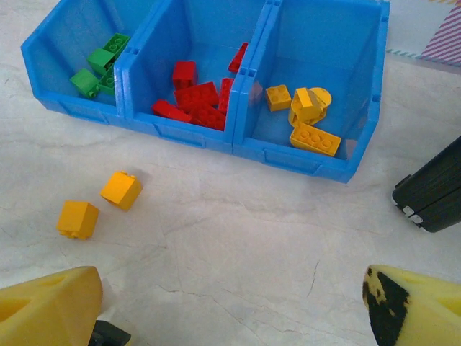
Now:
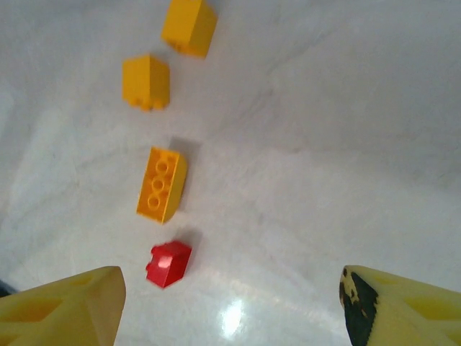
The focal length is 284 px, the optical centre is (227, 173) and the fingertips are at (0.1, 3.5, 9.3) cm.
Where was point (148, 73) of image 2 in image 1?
[83, 216]
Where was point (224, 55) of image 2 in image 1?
[140, 213]
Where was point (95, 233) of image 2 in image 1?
out of view
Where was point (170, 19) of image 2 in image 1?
[110, 184]
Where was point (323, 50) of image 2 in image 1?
[202, 228]
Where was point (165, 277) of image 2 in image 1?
out of view
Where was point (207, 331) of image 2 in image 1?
out of view
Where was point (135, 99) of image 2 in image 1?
[66, 229]
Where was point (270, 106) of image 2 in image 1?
[163, 255]
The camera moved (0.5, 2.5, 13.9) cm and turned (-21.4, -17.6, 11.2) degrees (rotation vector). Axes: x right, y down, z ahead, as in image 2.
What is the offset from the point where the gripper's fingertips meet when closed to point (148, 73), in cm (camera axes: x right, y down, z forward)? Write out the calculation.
In image 1: (83, 216)
Lens distortion: small
With the camera's turn undone = (83, 216) rotated by (21.4, 17.6, -11.2) degrees = (181, 126)
Disparity in y = 126 - 73 = 53 px
Pixels from centre = 126 - 173 = -47 px
Depth = (focal length · move down - pixels from centre · move ahead) / disparity = (284 · 2.5 - (-47) · 13.9) / 53 = (710 - (-653.3)) / 53 = 1363.3 / 53 = 25.7 cm
Right of the camera = (x - centre x) · depth / focal length = (148 - 227) · 25.7 / 284 = -7.1 cm
Down from the camera = (y - centre y) · depth / focal length = (73 - 173) · 25.7 / 284 = -9.0 cm
Offset = (right, down, depth) - fingertips = (-7.1, -9.0, 25.7) - (0.1, 3.5, 9.3) = (-7.2, -12.5, 16.4) cm
Would the fingertips close on that exact spot? no
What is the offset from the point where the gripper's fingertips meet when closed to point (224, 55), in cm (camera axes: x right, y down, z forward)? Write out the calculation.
In image 1: (140, 213)
Lens distortion: small
With the camera's turn undone = (140, 213) rotated by (21.4, 17.6, -11.2) degrees = (229, 113)
Disparity in y = 113 - 55 = 58 px
Pixels from centre = 113 - 173 = -60 px
Depth = (focal length · move down - pixels from centre · move ahead) / disparity = (284 · 2.5 - (-60) · 13.9) / 58 = (710 - (-834)) / 58 = 1544 / 58 = 26.6 cm
Right of the camera = (x - centre x) · depth / focal length = (224 - 227) · 26.6 / 284 = -0.3 cm
Down from the camera = (y - centre y) · depth / focal length = (55 - 173) · 26.6 / 284 = -11.1 cm
Offset = (right, down, depth) - fingertips = (-0.3, -11.1, 26.6) - (0.1, 3.5, 9.3) = (-0.4, -14.6, 17.3) cm
Would the fingertips close on that exact spot? no
